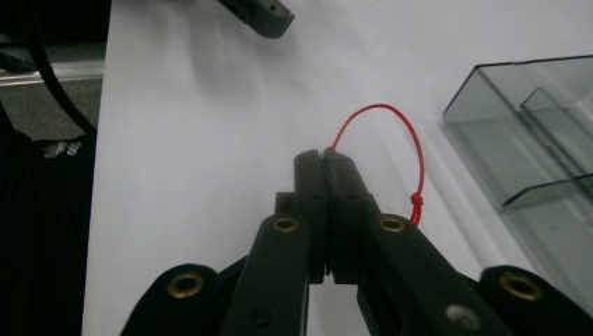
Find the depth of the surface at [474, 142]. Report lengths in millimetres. Roughly 183mm.
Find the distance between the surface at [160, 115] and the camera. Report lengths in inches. Roughly 6.6in.
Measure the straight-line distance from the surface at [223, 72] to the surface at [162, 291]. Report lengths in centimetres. Roughly 16.2cm.
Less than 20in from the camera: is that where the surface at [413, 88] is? Yes.
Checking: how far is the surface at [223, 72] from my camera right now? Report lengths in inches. Roughly 7.6in.
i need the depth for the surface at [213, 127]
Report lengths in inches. Roughly 6.6in.
